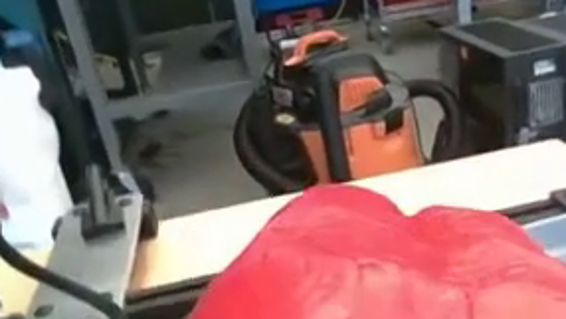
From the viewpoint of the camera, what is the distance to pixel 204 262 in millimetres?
371

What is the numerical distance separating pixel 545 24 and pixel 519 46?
0.834 ft

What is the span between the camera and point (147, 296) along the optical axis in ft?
1.11

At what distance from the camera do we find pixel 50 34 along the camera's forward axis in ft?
7.53

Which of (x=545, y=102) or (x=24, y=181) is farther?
(x=24, y=181)

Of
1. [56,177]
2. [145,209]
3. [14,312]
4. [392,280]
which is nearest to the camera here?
[392,280]

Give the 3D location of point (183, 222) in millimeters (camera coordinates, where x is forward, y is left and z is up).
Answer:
(438, 66, -43)

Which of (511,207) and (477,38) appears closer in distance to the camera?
(511,207)

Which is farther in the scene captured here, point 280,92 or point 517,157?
point 280,92

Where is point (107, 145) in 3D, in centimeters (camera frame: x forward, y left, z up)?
(243.7, 63.1, 4.4)

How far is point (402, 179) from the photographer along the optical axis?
0.45 meters

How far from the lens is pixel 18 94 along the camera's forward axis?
1995mm

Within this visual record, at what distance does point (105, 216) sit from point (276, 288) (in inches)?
13.80

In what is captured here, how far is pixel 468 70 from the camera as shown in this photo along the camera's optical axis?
200.5 cm

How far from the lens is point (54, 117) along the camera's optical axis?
2.30 metres

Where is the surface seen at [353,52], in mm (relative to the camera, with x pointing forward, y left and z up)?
(1864, -205, 303)

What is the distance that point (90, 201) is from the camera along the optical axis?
1.403 ft

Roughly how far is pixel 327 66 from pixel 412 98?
1.472 feet

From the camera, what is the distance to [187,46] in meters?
3.13

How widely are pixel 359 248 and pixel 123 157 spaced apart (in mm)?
2533

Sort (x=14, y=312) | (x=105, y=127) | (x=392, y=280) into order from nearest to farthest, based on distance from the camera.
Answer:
(x=392, y=280) → (x=14, y=312) → (x=105, y=127)

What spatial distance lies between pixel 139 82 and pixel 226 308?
2670mm
